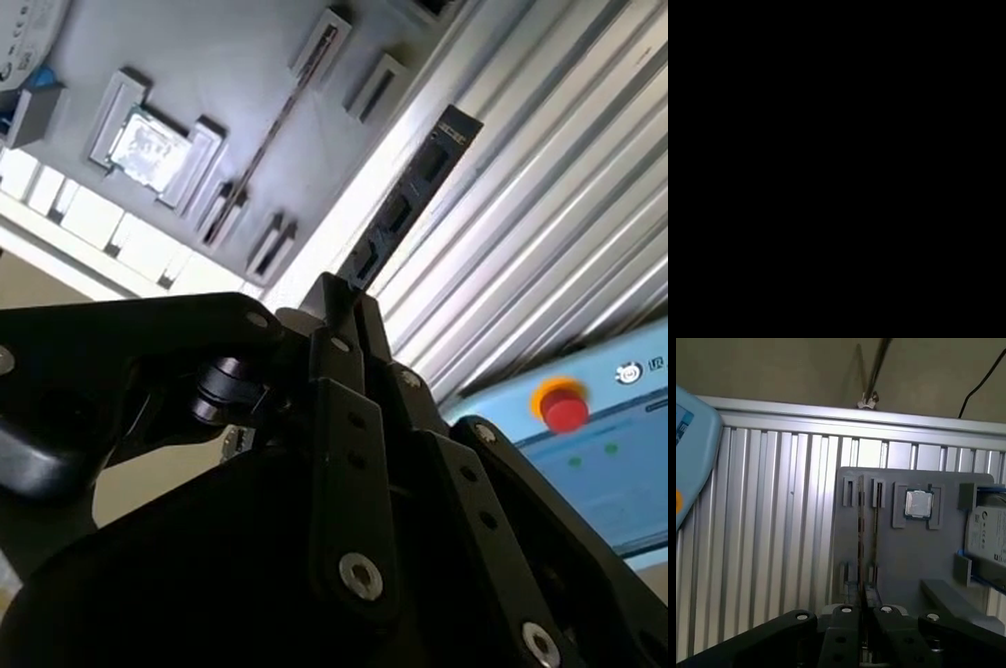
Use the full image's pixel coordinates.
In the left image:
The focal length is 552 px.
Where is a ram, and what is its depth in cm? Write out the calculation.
Pixel: (411, 188)
Edge pixels: (349, 280), (466, 115)
Size in pixels = √((466 - 349)² + (280 - 115)²) = 202 px
Physical size ≈ 5.2 cm
Depth = focal length · physical size / size in pixels = 552 · 5.2 / 202 = 14.2 cm
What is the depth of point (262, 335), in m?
0.105
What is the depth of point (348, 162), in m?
0.324
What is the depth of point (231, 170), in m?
0.325
